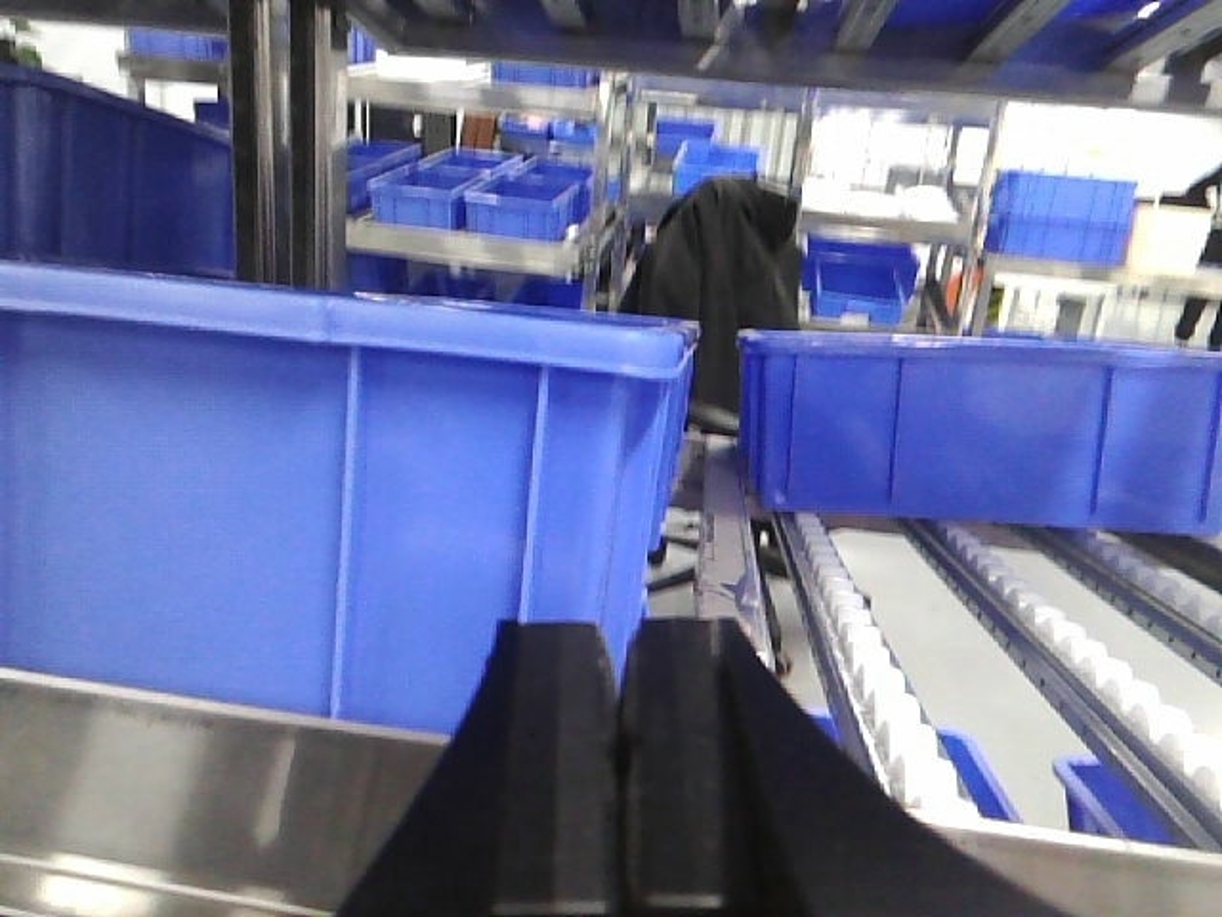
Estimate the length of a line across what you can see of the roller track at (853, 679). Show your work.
Physical size ≈ 4.4 cm
Endpoints: (827, 694), (894, 658)
Size in pixels = √((894 - 827)² + (694 - 658)²) = 76 px
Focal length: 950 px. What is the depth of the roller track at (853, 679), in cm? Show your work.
Distance from the camera = focal length × physical size / size in pixels = 950 × 4.4 / 76 = 55.0 cm
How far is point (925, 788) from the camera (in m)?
0.388
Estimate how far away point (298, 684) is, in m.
0.354
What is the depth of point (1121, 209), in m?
2.797
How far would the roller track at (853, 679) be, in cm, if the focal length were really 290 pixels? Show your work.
Distance from the camera = focal length × physical size / size in pixels = 290 × 4.4 / 76 = 16.8 cm
